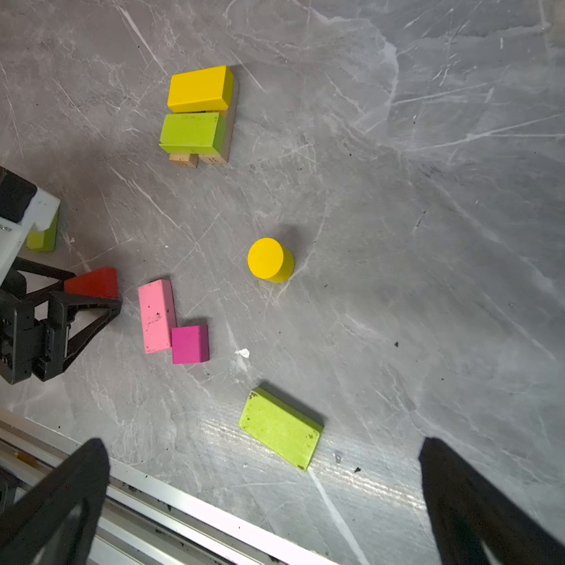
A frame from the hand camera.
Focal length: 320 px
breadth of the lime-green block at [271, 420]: 34 millimeters.
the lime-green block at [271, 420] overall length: 59 millimeters.
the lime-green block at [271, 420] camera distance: 241 millimeters.
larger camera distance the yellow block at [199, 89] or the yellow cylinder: The yellow block.
